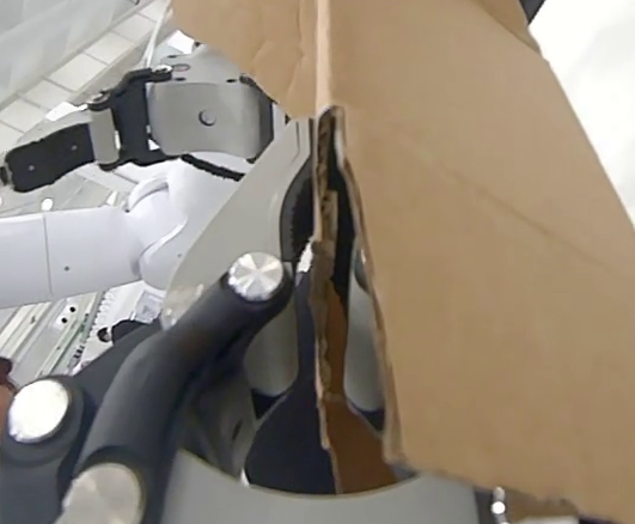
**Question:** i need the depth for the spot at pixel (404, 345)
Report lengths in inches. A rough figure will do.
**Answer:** 3 inches

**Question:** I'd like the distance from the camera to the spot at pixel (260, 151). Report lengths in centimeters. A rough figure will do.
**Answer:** 27 centimeters

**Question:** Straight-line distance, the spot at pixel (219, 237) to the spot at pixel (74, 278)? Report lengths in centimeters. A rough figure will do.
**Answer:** 53 centimeters

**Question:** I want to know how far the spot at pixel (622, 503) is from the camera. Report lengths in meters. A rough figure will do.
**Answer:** 0.07 meters

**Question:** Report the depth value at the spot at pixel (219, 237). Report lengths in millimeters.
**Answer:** 97 millimeters

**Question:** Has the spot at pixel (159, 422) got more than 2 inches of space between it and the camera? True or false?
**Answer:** True

